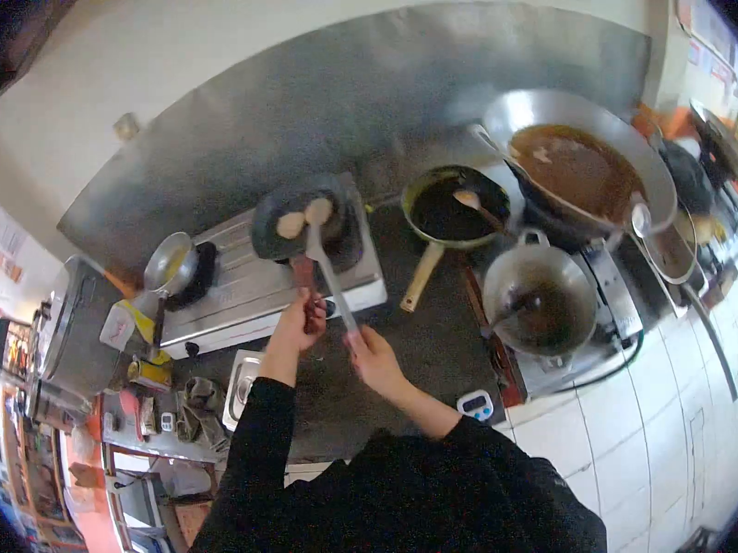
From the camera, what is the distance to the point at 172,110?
596mm

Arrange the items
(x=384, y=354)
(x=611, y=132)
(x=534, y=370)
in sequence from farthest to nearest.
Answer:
(x=611, y=132) → (x=534, y=370) → (x=384, y=354)

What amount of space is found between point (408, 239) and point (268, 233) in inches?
12.98

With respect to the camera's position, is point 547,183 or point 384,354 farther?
point 547,183

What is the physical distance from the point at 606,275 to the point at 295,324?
27.23 inches

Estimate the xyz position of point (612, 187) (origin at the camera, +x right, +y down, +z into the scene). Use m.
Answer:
(0.686, -0.250, 0.547)

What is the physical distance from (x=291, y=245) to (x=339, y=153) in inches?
12.49

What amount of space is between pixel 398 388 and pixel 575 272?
485 millimetres

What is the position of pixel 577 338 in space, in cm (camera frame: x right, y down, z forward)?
(46.4, 13.9, 49.3)

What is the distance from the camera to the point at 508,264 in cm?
56.2

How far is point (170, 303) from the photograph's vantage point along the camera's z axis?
0.685 meters

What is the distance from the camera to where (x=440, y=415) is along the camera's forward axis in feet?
1.183

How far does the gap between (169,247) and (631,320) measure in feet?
4.105

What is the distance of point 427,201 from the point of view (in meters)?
0.724

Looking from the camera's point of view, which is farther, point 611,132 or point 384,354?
point 611,132

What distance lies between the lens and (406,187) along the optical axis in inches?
28.87

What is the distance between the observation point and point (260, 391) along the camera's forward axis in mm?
367

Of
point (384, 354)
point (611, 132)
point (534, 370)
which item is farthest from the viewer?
point (611, 132)

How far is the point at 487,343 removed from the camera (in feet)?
1.762

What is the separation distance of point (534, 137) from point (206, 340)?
3.336 feet

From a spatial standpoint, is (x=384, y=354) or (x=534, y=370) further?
(x=534, y=370)

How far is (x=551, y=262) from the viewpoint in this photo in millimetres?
550

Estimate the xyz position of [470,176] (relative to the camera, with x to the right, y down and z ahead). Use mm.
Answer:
(287, -282, 728)
